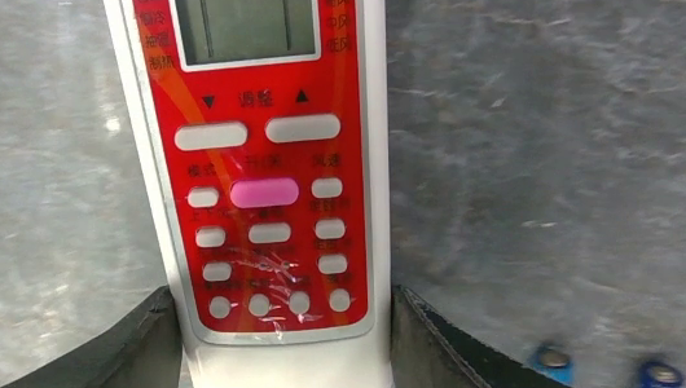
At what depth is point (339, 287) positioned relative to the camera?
129 mm

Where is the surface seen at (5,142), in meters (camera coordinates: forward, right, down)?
(0.145, -0.092, -0.014)

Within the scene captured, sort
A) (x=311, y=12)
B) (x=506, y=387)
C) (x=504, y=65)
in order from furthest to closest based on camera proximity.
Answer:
1. (x=504, y=65)
2. (x=311, y=12)
3. (x=506, y=387)

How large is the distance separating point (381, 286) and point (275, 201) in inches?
1.28

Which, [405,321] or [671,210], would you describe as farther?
[671,210]

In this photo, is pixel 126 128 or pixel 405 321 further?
pixel 126 128

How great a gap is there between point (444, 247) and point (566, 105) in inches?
1.74

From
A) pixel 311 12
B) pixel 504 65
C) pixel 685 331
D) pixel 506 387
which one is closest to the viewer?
pixel 506 387

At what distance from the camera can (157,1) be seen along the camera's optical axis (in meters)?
0.104

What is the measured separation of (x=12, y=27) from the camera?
0.437 ft

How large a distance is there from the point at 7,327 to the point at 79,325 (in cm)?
2.6

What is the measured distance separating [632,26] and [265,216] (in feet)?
0.285

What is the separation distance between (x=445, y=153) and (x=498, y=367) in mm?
61

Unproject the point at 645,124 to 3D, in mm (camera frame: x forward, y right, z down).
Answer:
(133, 67, -15)

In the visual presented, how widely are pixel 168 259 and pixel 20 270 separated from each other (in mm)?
69

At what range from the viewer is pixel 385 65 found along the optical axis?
114mm

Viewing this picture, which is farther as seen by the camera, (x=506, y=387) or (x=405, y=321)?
(x=405, y=321)

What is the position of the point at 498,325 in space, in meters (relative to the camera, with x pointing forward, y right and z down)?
(0.156, 0.043, 0.036)

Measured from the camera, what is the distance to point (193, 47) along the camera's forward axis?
10.8cm

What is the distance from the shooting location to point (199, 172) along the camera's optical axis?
117mm

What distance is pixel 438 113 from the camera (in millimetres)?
135

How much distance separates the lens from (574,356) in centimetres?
15.8

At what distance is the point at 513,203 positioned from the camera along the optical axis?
14.2 centimetres
